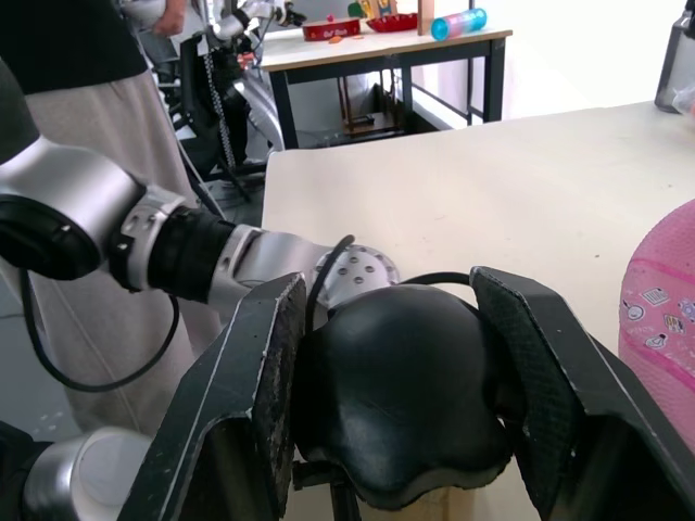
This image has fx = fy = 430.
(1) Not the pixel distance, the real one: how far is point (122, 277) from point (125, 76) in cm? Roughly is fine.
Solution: 51cm.
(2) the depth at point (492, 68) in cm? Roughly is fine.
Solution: 133cm.
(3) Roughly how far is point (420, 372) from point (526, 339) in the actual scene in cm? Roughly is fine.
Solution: 2cm.
